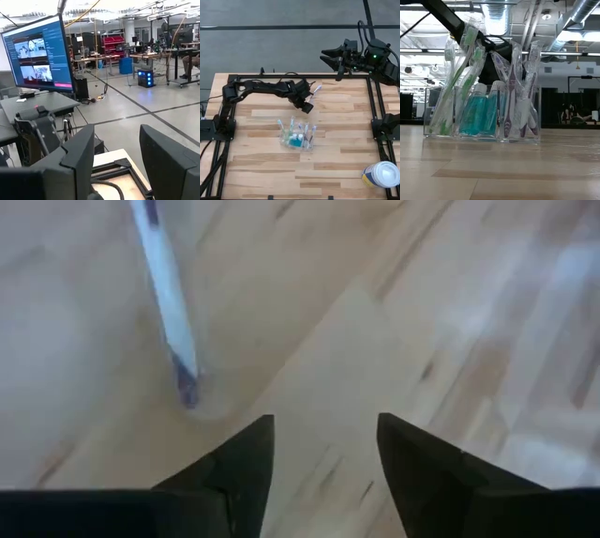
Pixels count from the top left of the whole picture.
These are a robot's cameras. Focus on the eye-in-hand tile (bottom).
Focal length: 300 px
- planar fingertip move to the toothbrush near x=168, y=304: left by 0.061 m; up by 0.040 m
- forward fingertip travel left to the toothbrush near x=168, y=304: 0.020 m
